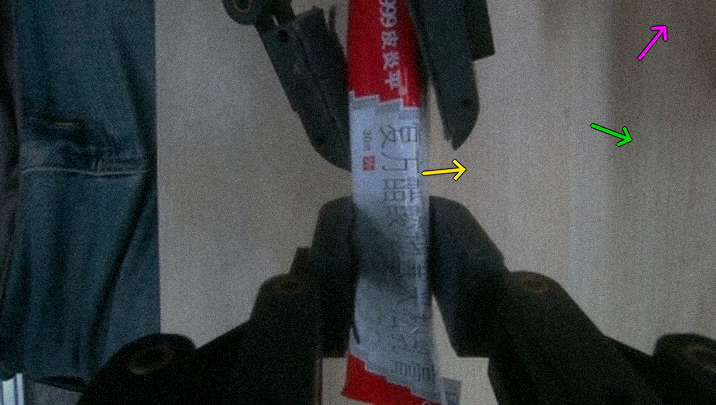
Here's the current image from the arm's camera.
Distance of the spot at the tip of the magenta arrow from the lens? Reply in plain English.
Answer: From the viewpoint of this photo, the spot at the tip of the magenta arrow is 5.6 inches away.
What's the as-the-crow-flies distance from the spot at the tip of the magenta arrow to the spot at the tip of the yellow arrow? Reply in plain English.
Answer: A string stretched from the spot at the tip of the magenta arrow to the spot at the tip of the yellow arrow would measure 3.6 inches.
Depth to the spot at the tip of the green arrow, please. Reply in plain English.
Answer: The spot at the tip of the green arrow lies at roughly 5.7 inches from the camera.
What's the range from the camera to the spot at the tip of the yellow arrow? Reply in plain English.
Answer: The estimated depth of the spot at the tip of the yellow arrow from the camera is 6.2 inches.
